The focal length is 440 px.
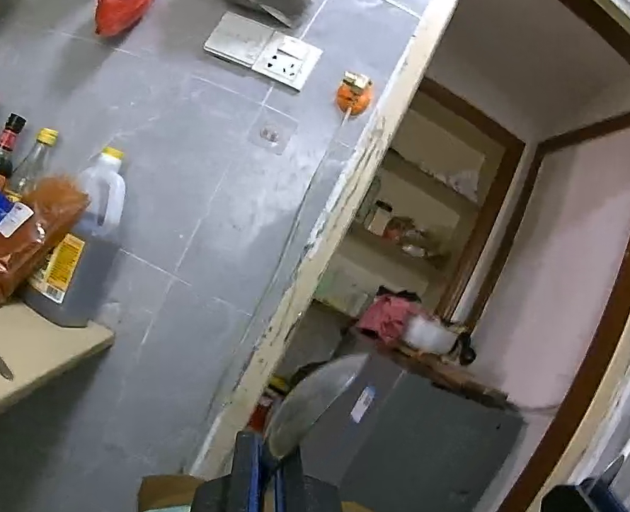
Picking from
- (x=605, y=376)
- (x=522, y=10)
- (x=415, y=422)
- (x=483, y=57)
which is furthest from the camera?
(x=483, y=57)

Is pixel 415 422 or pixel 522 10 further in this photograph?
pixel 522 10

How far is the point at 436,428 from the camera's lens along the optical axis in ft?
3.521

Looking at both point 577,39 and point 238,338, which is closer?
point 238,338

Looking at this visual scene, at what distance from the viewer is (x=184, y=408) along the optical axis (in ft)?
2.074

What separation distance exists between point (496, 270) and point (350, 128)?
1436 millimetres

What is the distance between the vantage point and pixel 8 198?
1.738ft

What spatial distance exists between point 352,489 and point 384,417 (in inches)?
8.73

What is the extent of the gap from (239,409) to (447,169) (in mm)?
1805

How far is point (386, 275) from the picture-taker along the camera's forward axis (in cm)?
207.3

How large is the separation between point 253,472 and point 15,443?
75.9 centimetres

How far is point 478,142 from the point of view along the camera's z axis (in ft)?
6.942

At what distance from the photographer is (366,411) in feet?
3.614

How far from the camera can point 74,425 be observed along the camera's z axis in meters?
0.603

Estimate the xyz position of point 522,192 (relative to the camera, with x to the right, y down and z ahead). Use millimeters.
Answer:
(1003, -341, 1934)

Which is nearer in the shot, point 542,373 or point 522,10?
point 542,373

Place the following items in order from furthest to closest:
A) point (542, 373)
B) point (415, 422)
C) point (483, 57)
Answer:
point (483, 57), point (542, 373), point (415, 422)

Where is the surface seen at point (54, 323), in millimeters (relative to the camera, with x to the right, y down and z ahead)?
(-353, 81, 510)

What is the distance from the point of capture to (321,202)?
667 mm

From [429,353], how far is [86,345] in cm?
107.4

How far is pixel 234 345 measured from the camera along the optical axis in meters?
0.645

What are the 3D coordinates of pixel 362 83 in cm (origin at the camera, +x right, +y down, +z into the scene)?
(7.7, -26.9, 63.8)

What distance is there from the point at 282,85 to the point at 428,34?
0.292 meters
